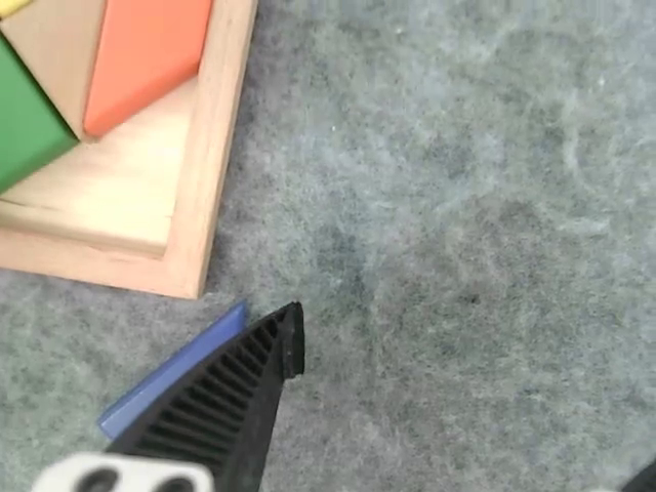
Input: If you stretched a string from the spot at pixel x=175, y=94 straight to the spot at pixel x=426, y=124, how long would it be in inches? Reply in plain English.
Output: The straight-line distance between the spot at pixel x=175, y=94 and the spot at pixel x=426, y=124 is 2.9 inches.
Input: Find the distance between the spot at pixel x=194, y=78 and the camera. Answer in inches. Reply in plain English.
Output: In camera coordinates, the spot at pixel x=194, y=78 has a depth of 5.1 inches.
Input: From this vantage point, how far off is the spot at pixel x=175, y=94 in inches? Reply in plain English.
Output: The camera is separated from the spot at pixel x=175, y=94 by 5.1 inches.
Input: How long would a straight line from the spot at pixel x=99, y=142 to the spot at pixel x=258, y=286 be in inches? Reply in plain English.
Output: Measured in 3D, the distance from the spot at pixel x=99, y=142 to the spot at pixel x=258, y=286 is 2.3 inches.
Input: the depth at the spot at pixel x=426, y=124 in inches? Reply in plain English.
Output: From the lens, the spot at pixel x=426, y=124 is about 5.5 inches away.
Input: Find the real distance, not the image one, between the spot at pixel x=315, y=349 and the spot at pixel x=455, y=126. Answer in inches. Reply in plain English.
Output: Going straight from the spot at pixel x=315, y=349 to the spot at pixel x=455, y=126 covers 3.1 inches.
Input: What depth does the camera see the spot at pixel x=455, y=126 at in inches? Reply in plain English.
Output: From the lens, the spot at pixel x=455, y=126 is about 5.5 inches away.
